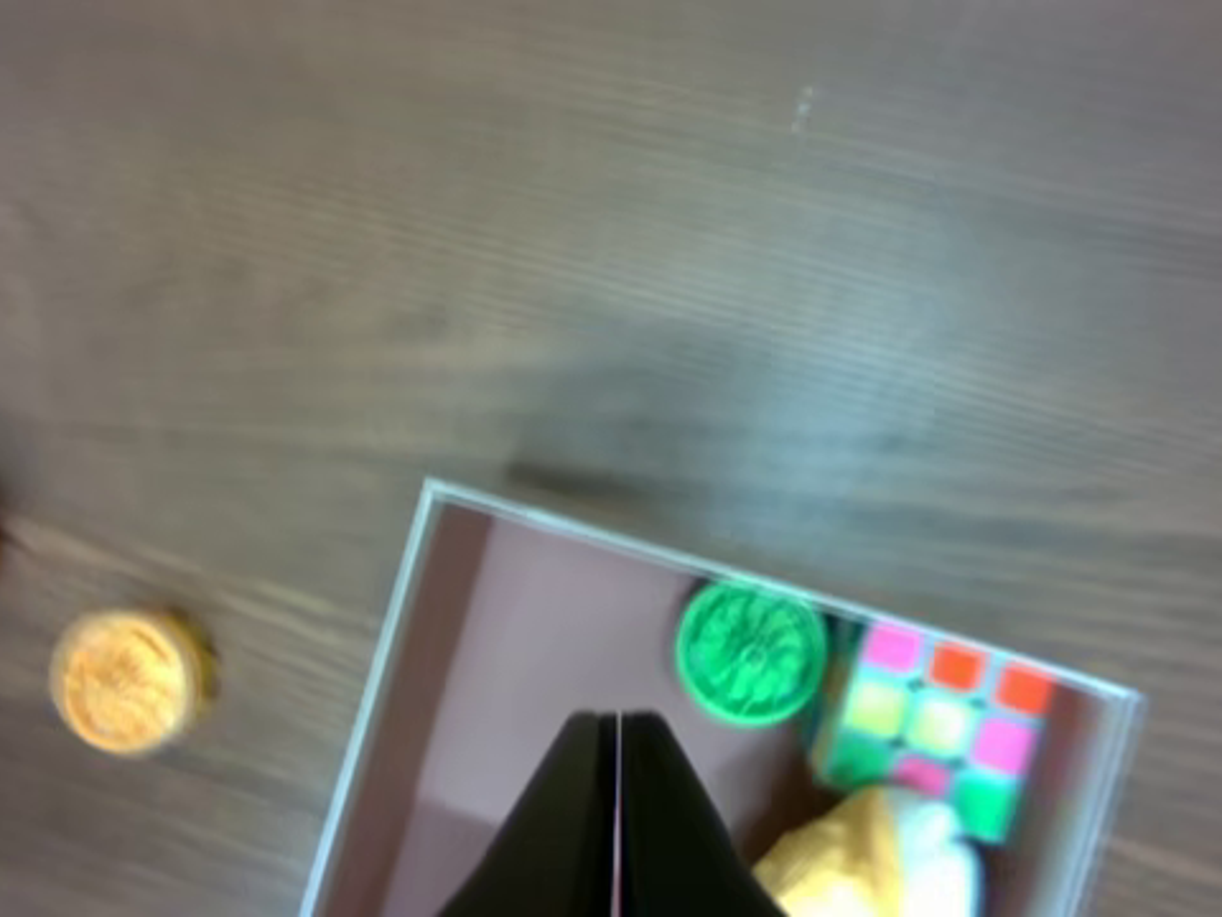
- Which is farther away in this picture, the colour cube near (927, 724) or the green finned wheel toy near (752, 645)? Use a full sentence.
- Between the colour cube near (927, 724) and the green finned wheel toy near (752, 645), the more distant from the lens is the green finned wheel toy.
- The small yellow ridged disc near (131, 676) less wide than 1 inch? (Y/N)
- N
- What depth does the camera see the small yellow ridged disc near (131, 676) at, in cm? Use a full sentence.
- The small yellow ridged disc near (131, 676) is at a depth of 30.6 centimetres.
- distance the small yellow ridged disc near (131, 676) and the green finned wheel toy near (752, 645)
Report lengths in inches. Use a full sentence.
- Measured point to point, the small yellow ridged disc near (131, 676) and the green finned wheel toy near (752, 645) are 9.0 inches apart.
